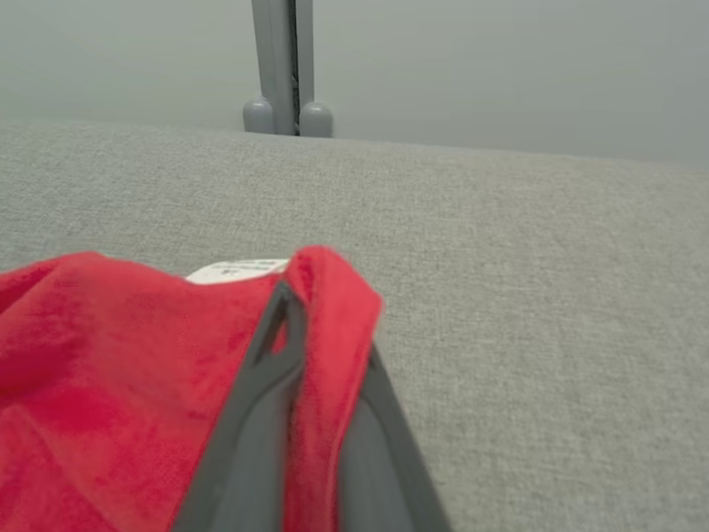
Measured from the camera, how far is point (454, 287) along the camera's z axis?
208 millimetres

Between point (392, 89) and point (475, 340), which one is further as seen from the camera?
point (392, 89)

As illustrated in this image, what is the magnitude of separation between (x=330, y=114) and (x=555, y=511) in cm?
51.0

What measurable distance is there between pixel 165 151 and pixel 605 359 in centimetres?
25.7

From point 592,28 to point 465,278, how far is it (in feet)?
1.326

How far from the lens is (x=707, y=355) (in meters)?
0.191

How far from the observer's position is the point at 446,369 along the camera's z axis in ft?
0.582

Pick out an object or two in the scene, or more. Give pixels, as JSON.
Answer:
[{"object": "white label", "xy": [233, 272]}]

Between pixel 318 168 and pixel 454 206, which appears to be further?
pixel 318 168

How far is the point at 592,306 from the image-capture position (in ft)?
0.672

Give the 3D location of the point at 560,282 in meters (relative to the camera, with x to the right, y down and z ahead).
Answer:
(0.087, 0.007, 0.214)

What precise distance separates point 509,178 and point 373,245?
0.345 ft

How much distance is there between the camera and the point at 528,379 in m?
0.177

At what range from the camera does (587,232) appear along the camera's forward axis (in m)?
0.243

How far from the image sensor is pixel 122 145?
0.979 ft

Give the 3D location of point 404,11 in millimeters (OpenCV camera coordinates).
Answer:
(50, -257, 495)

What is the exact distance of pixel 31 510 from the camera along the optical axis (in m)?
0.126

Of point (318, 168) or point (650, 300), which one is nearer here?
point (650, 300)
